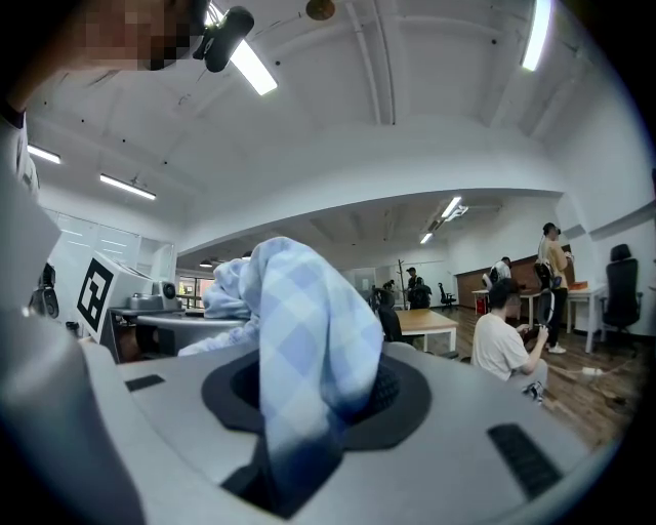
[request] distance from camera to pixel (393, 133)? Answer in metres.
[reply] Estimated at 1.578 metres.
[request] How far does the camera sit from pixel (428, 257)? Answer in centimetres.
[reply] About 535.1 centimetres.
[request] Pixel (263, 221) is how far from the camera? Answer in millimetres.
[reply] 2091 millimetres or so.
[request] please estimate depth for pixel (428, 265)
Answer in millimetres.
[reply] 5330 millimetres.
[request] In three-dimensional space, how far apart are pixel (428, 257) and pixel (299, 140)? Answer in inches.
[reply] My estimate is 232.2 inches.
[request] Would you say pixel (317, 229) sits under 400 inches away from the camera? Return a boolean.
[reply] true
